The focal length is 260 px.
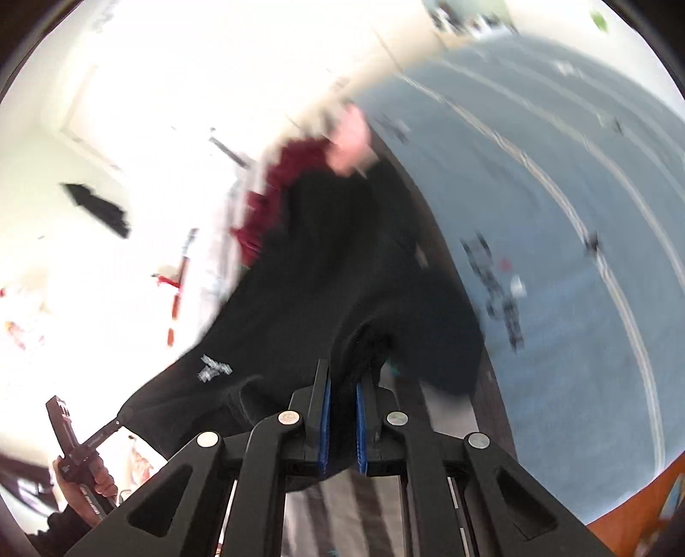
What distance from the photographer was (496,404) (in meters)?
0.32

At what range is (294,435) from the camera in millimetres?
74

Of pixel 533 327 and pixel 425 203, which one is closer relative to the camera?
pixel 533 327

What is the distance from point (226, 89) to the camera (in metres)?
1.17

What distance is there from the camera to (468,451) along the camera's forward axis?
6.0cm

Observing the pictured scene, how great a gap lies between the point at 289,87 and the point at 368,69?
0.50 metres

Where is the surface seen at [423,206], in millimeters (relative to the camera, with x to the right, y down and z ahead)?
(177, -196, 538)

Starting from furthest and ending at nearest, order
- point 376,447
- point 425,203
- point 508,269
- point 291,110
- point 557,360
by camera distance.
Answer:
point 291,110 > point 425,203 > point 508,269 > point 557,360 > point 376,447

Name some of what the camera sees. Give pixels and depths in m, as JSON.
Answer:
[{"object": "bedcover", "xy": [496, 282], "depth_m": 0.386}]

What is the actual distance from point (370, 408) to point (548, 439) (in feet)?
1.20

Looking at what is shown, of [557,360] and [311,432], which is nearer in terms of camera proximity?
[311,432]

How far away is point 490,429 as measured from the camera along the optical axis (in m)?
0.31

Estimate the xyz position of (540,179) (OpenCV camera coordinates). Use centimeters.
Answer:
(40.7, -24.0, 39.0)

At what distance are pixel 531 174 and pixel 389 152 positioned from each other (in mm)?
412

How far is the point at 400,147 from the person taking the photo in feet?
2.19

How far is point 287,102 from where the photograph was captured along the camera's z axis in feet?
4.33

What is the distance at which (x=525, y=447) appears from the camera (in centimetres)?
26.3

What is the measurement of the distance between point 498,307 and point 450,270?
4.44 inches
